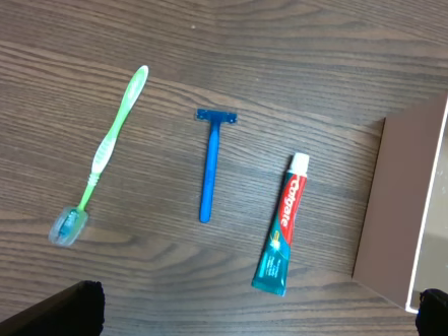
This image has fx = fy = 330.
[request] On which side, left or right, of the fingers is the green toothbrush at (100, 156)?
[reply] left
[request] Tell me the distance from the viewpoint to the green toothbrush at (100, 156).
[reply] 0.319 m
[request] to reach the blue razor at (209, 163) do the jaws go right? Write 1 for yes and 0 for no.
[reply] 0
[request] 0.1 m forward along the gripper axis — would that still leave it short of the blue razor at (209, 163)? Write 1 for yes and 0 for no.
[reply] 1
